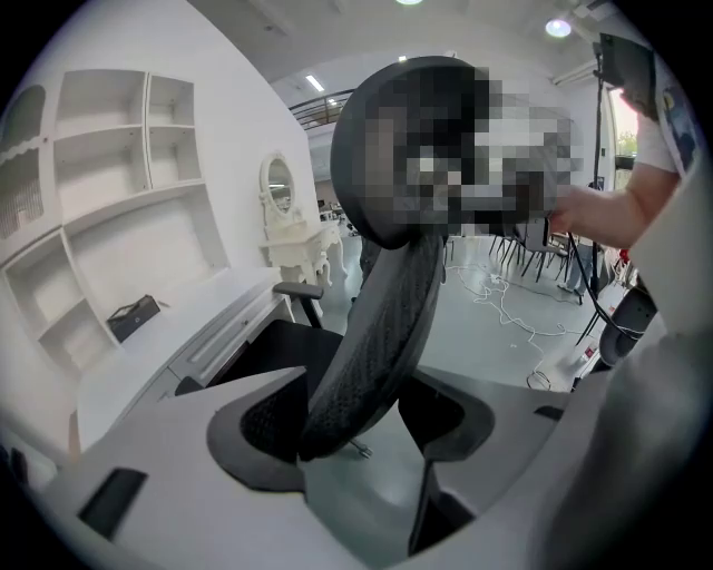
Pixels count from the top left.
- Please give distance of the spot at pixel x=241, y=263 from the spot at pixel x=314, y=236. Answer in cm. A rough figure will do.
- roughly 63 cm
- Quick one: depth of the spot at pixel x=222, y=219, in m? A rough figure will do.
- The depth is 0.92 m.
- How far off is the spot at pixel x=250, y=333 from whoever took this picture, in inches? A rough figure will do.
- Depth: 23 in.
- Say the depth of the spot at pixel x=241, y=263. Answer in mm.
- Close to 1114 mm.
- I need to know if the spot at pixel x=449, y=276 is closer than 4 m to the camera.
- yes
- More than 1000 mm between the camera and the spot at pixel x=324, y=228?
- yes
